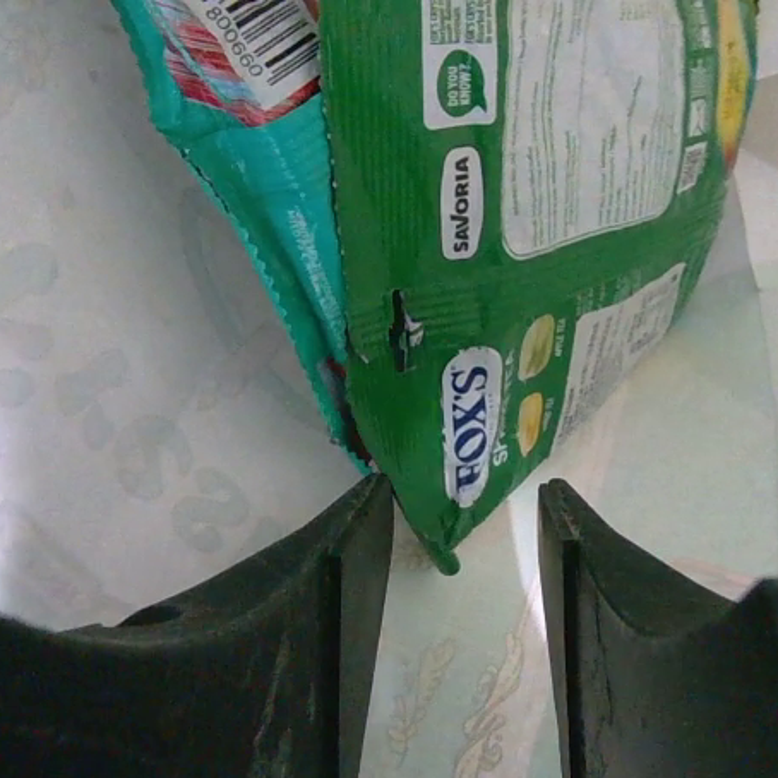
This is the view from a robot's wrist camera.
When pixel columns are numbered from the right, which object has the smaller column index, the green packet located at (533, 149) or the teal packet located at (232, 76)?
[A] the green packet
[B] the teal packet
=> A
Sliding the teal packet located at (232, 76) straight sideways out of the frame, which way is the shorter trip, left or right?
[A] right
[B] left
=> B
